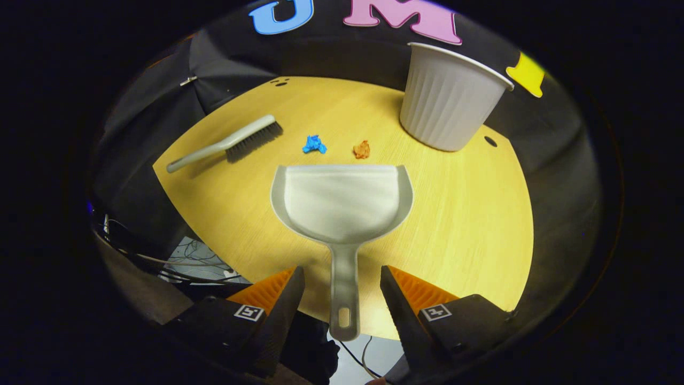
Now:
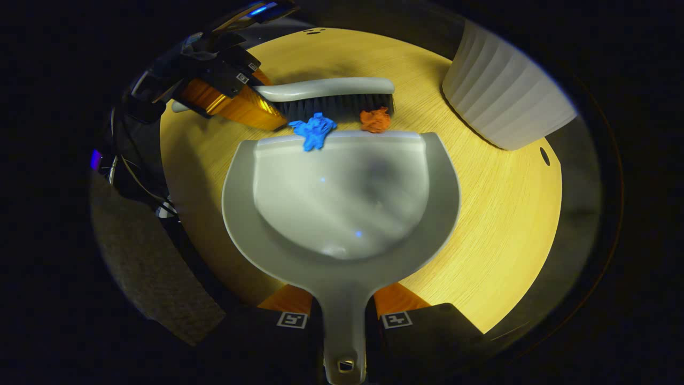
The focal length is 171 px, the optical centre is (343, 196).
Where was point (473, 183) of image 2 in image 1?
[442, 179]
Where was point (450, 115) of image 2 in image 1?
[412, 141]
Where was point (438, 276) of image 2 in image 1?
[450, 241]
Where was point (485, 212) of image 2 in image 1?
[458, 194]
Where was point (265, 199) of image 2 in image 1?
[318, 221]
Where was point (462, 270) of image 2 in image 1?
[463, 233]
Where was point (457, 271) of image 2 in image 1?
[460, 234]
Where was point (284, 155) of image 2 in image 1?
[319, 189]
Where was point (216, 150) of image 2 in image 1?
[245, 195]
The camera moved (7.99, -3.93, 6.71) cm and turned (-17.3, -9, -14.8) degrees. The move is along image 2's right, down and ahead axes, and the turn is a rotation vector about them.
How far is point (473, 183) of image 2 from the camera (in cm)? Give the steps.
Match in image 1: (442, 179)
Lens distortion: too large to triangulate
Depth ≈ 16.3 cm
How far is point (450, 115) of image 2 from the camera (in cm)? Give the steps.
Match in image 1: (412, 141)
Lens distortion: too large to triangulate
Depth ≈ 18.6 cm
